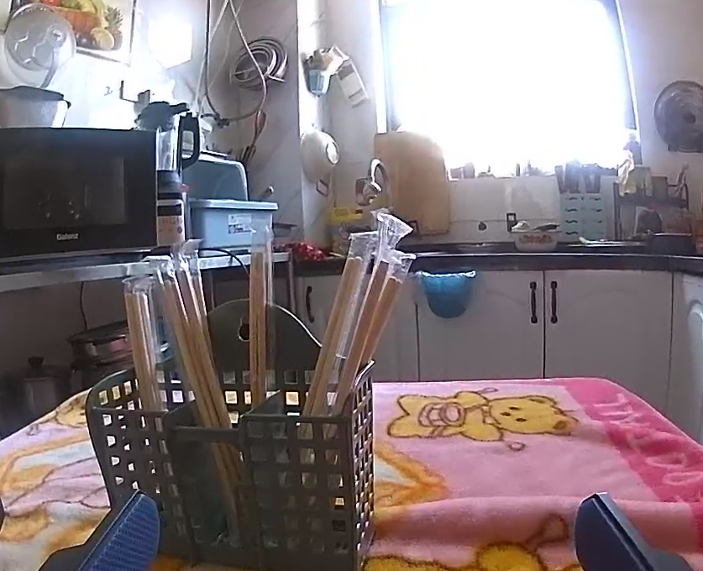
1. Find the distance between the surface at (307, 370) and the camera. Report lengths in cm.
34 centimetres.
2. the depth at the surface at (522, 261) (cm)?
154 centimetres.
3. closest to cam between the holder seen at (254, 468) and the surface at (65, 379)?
The holder seen at (254, 468).
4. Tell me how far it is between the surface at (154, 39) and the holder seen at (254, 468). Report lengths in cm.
186 centimetres.
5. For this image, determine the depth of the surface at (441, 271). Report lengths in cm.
162 centimetres.
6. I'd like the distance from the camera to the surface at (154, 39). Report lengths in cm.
167 centimetres.
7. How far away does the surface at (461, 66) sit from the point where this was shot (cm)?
224 centimetres.
